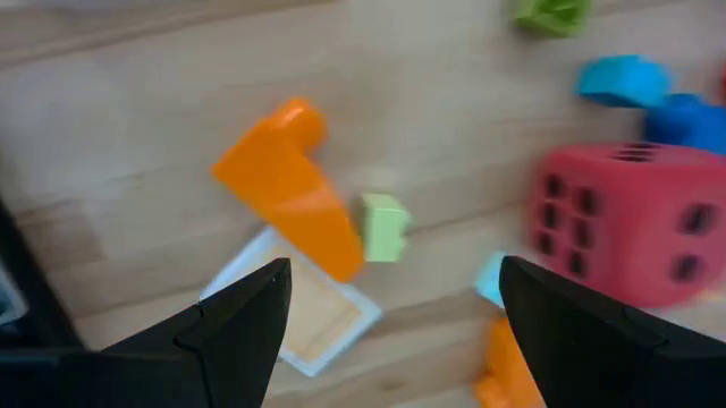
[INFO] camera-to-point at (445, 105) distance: 22.3cm.
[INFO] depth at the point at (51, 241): 20.5cm.
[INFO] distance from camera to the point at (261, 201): 18.7cm.
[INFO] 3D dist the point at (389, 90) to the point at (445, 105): 3.6cm.
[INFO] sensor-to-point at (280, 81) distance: 20.2cm.
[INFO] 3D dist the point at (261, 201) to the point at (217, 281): 6.3cm.
